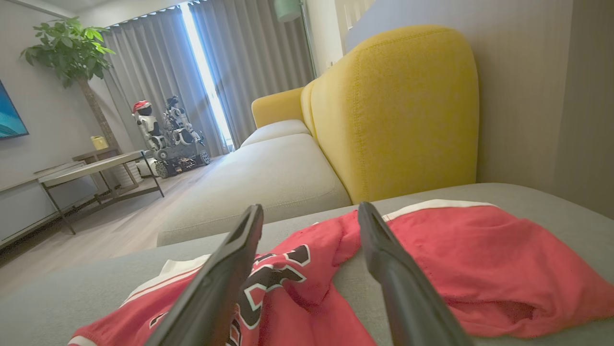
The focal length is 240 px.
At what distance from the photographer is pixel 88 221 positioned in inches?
80.73

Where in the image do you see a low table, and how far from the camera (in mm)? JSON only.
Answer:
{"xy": [91, 168], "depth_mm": 1760}

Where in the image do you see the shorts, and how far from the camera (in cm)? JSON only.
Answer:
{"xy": [479, 260], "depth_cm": 21.0}

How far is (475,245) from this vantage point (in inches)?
8.64

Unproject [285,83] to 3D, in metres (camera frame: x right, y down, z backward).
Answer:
(-0.325, -1.612, -3.492)

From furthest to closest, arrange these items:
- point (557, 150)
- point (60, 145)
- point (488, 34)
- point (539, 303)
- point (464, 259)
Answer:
point (60, 145), point (488, 34), point (557, 150), point (464, 259), point (539, 303)

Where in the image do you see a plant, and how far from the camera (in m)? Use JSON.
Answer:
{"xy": [71, 48], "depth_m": 2.427}

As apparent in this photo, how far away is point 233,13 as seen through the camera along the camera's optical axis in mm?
3134

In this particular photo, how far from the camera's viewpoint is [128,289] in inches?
13.36

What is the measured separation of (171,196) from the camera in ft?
7.19

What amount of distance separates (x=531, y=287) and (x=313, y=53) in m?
3.42

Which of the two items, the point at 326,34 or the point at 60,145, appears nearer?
the point at 326,34

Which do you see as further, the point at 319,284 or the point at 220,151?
the point at 220,151

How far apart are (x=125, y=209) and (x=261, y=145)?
5.376ft

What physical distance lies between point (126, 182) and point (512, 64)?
12.315 ft

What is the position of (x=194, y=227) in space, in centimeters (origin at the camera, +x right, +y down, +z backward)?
(-30.2, 9.4, -63.0)

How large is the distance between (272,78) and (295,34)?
657mm

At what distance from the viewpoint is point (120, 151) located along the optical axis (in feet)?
9.76

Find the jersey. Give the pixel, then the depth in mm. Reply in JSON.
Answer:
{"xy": [288, 297], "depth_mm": 197}

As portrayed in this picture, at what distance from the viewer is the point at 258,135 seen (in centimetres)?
203.7

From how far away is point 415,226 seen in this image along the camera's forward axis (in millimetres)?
272
